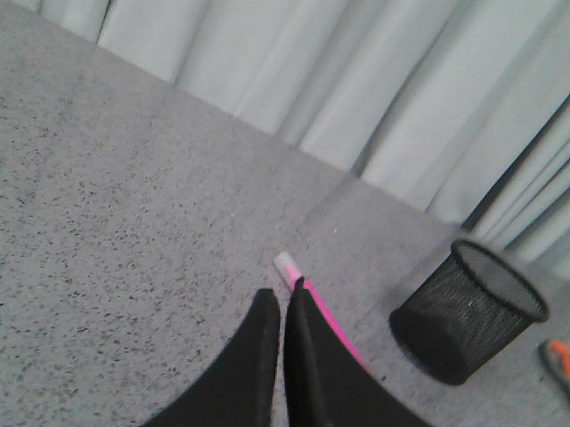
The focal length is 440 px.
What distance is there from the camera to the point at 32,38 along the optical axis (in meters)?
0.477

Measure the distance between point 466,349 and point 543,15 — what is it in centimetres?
44.1

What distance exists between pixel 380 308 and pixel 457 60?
1.202 feet

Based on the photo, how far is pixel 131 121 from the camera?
17.68 inches

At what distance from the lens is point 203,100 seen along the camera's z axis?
0.598 m

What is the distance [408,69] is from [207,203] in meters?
0.367

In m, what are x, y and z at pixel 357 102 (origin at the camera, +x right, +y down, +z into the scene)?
(0.100, -0.129, 0.608)

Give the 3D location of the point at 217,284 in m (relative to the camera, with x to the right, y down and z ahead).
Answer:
(-0.050, 0.066, 0.325)

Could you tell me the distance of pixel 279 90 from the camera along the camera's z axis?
59.1 centimetres

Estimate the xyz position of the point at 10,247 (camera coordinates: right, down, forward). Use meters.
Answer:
(-0.161, 0.030, 0.258)

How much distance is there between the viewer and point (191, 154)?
0.461 metres

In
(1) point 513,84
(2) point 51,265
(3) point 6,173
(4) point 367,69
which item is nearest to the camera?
(2) point 51,265

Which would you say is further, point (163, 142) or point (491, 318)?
point (163, 142)

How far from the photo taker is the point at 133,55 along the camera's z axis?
563 millimetres

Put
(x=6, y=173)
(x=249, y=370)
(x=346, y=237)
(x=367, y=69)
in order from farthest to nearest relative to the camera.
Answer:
1. (x=367, y=69)
2. (x=346, y=237)
3. (x=6, y=173)
4. (x=249, y=370)

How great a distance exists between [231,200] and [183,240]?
9.4 cm

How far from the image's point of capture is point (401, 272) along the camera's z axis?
50.1cm

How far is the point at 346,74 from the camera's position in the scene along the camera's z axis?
1.951 ft

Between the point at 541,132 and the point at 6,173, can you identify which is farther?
the point at 541,132

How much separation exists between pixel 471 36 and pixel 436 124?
12.3cm

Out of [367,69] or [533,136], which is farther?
[533,136]

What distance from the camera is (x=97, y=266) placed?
11.06 inches

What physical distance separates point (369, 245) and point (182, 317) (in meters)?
0.283
